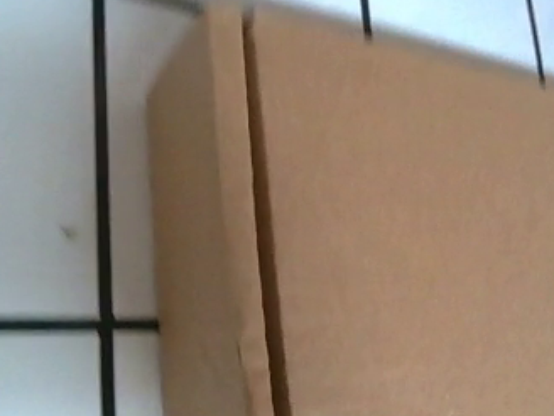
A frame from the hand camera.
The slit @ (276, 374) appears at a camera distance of 5.4in.
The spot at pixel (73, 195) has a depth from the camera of 7.1in.
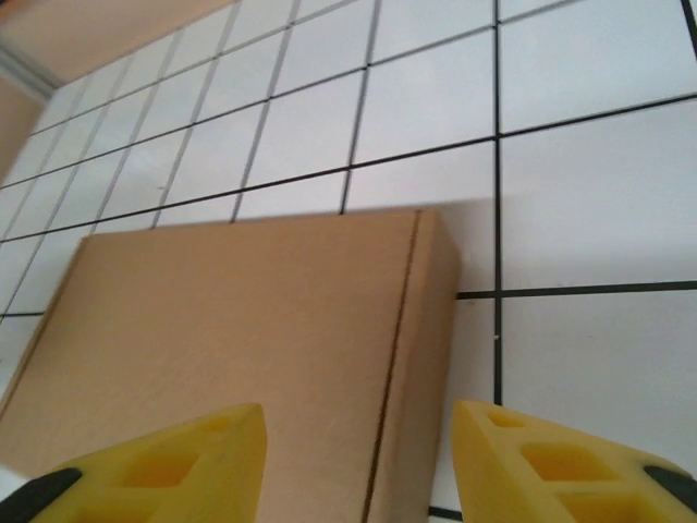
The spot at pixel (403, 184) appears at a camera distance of 10.7in.
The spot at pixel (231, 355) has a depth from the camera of 8.3in.
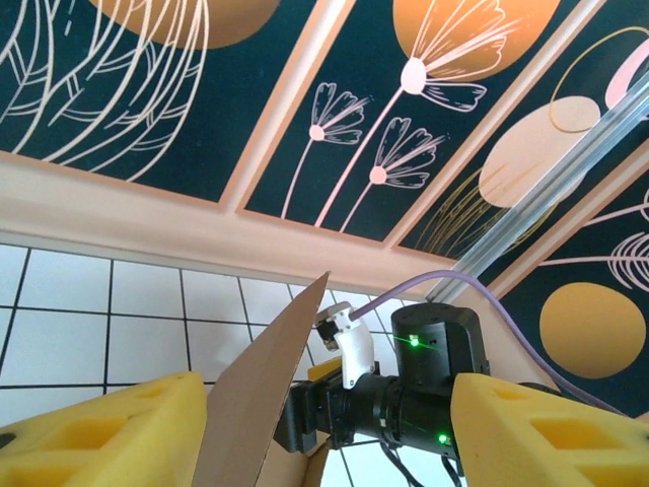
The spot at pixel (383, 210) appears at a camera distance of 29.8in.
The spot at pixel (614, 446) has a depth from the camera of 2.5in.
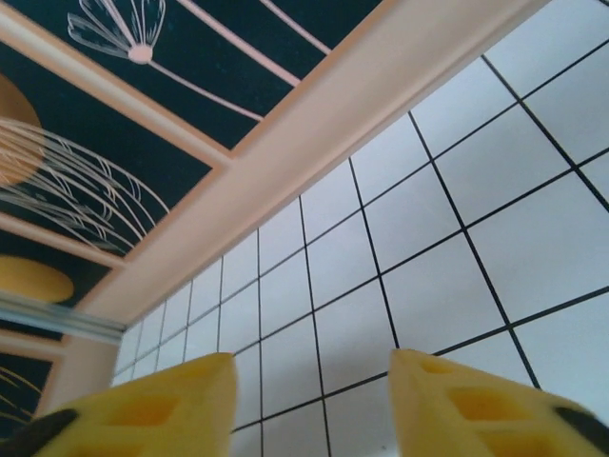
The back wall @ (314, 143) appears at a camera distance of 21.9in.
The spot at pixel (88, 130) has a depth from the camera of 20.2in.
